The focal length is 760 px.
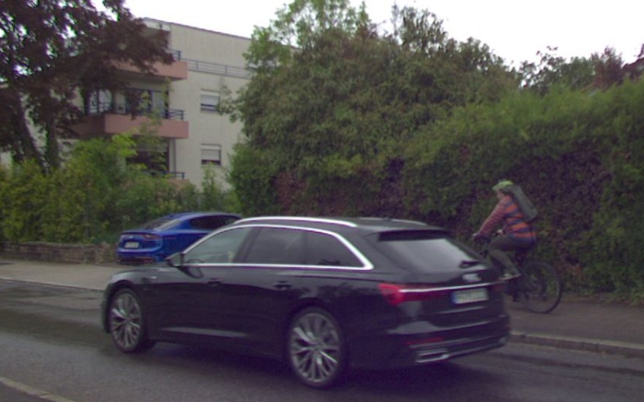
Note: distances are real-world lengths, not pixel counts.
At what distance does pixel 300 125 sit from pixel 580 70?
5551 centimetres

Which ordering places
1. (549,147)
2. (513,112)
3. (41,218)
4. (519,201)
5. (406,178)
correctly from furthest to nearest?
1. (41,218)
2. (406,178)
3. (513,112)
4. (549,147)
5. (519,201)

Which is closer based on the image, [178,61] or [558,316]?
[558,316]

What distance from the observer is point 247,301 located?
22.7 feet

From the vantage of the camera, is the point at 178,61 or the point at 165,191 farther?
the point at 178,61

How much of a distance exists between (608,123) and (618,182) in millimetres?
841

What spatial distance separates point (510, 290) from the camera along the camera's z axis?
5.64m

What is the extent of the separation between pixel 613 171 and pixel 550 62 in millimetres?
57783

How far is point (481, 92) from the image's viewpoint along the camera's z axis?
1440cm

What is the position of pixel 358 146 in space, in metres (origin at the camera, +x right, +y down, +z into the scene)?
(0.72, -0.99, 14.37)

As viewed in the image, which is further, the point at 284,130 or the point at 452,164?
the point at 284,130

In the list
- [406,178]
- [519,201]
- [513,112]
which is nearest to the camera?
[519,201]

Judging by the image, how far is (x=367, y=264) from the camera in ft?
20.3

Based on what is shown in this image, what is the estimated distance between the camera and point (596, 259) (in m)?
10.7

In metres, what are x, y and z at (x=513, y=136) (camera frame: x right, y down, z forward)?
(2.96, -0.96, 11.46)

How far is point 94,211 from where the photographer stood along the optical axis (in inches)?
1005

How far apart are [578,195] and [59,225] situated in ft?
57.2

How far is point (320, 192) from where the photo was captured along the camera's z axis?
14911 mm

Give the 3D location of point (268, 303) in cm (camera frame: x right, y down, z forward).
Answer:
(-45, 89, 691)

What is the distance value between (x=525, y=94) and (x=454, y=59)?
1.59 meters

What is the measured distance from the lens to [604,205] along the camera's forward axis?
11061 mm

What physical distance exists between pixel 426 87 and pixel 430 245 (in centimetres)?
908

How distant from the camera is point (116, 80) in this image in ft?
113
